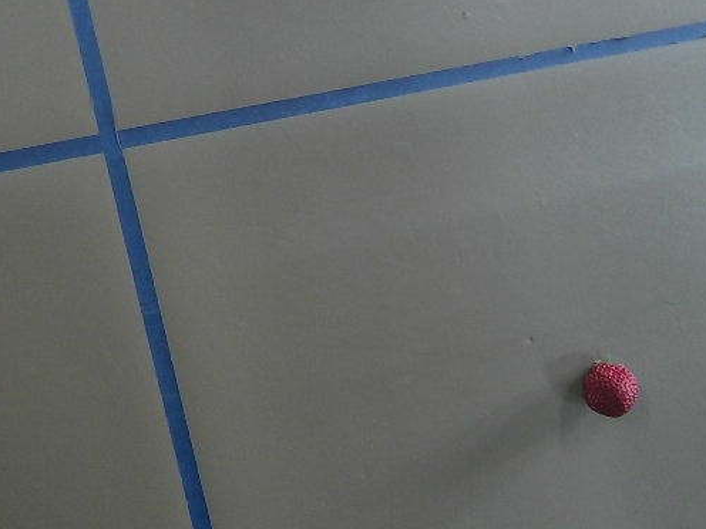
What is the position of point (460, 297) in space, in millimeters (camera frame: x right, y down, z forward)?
(62, 19, 381)

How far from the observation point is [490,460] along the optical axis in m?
0.39

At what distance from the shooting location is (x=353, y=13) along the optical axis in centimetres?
36.3

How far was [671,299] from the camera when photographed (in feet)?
1.32

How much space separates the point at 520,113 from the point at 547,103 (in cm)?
1.8

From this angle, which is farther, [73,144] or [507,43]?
[507,43]

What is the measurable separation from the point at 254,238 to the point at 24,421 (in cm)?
15.2

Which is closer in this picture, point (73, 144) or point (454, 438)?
point (73, 144)

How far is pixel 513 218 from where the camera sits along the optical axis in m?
0.38

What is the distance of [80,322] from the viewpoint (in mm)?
348

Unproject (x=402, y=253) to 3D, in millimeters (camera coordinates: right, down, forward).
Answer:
(28, -6, 374)

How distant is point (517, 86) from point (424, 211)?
0.09 metres

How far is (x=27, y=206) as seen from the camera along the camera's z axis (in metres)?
0.34

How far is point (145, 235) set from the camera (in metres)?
0.35

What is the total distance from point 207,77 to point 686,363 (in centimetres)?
32.8

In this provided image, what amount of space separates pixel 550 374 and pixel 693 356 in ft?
0.31

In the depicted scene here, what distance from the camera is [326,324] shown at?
369mm

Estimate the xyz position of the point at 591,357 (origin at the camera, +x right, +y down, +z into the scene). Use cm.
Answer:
(14.2, 5.5, 39.6)

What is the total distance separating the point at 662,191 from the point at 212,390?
0.29 m

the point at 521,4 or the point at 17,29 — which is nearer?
the point at 17,29

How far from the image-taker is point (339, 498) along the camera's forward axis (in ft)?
1.23
